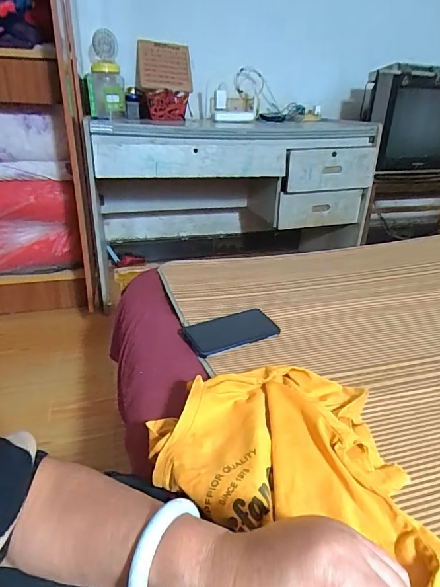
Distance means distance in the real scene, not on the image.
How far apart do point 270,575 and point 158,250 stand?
2.011 m

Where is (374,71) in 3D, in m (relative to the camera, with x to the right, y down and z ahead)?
(0.605, -0.870, 1.534)

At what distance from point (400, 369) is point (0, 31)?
1657mm

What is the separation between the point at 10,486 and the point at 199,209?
178.5 centimetres

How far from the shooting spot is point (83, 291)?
1.602 meters

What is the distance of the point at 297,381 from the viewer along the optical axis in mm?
523

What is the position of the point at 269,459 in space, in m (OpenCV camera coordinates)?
(0.051, 0.171, 0.402)

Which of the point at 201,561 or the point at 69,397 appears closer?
the point at 201,561

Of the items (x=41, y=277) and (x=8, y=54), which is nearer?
(x=8, y=54)

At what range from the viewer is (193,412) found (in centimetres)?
45.4

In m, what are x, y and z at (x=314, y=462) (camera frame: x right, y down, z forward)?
(0.096, 0.172, 0.399)

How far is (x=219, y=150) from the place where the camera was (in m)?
1.446

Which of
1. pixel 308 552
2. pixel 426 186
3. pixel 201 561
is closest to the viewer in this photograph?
pixel 308 552

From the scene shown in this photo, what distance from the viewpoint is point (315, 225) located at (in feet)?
5.503

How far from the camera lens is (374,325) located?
28.44 inches

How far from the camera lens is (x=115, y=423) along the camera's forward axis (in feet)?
3.633

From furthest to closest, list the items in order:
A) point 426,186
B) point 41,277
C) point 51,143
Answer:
point 426,186 → point 41,277 → point 51,143

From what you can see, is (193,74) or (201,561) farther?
(193,74)

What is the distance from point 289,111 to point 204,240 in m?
0.809

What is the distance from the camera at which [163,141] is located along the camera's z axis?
140.5 centimetres

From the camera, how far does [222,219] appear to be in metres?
2.095

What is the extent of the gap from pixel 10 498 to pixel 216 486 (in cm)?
17.4

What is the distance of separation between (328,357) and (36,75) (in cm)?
129.3
